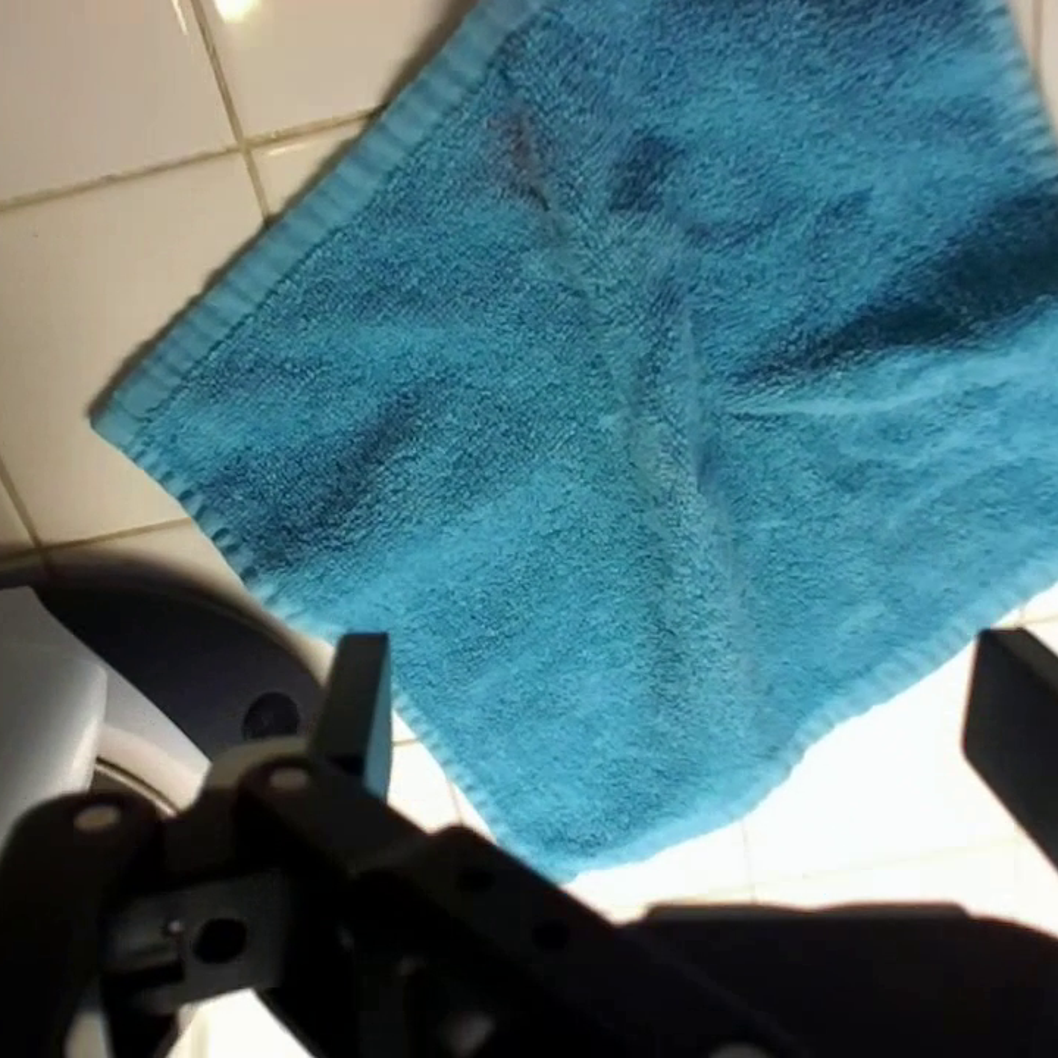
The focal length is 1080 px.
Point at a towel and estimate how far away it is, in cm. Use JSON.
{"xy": [685, 384], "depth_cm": 34.1}
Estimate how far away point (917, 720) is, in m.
0.417
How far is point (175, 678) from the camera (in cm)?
36.5
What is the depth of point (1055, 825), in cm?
13.7
